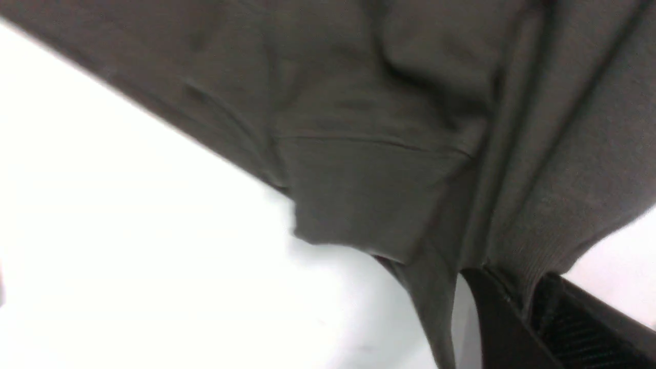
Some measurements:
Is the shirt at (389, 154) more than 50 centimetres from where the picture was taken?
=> No.
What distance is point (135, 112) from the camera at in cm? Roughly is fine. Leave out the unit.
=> 27
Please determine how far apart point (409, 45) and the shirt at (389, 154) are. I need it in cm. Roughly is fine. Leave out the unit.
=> 5
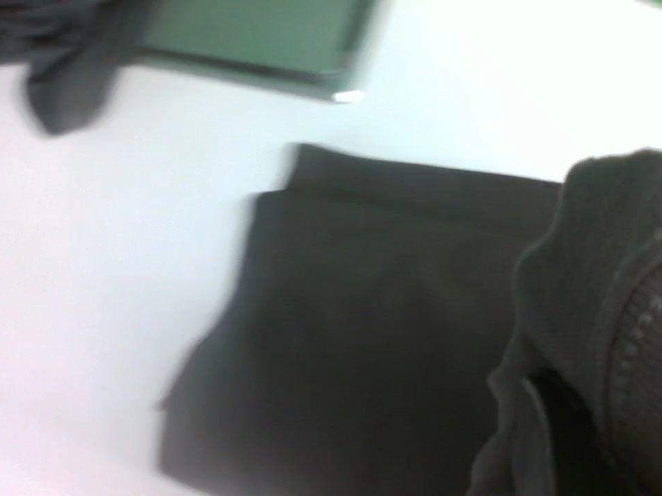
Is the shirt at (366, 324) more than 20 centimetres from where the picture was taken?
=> Yes.
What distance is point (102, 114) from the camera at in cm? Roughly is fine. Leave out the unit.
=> 54
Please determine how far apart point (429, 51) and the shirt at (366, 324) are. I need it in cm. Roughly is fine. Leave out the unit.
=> 20
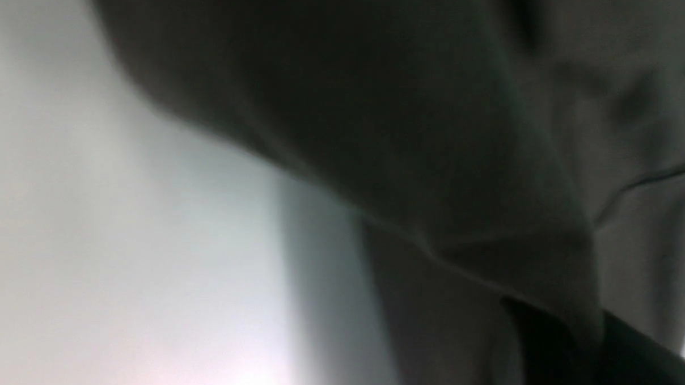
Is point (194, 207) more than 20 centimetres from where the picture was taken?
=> No.
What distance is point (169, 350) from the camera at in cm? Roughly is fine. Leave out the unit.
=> 16
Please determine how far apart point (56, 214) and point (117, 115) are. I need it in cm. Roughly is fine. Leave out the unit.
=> 3
